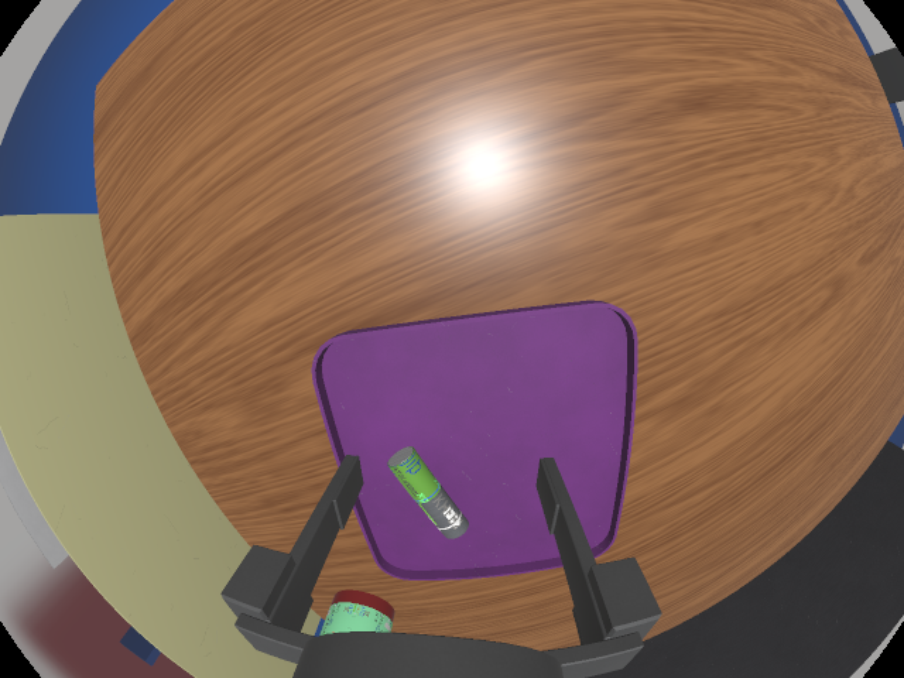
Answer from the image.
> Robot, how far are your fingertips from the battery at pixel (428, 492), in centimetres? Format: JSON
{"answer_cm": 2.6}
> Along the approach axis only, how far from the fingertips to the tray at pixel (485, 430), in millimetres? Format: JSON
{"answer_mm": 26}
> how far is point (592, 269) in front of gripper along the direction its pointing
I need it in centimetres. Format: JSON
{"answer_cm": 2.9}
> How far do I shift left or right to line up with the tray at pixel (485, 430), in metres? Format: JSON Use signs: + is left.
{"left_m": -0.019}
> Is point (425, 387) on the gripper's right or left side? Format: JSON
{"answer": "left"}
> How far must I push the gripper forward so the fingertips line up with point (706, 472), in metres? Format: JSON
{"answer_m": 0.029}
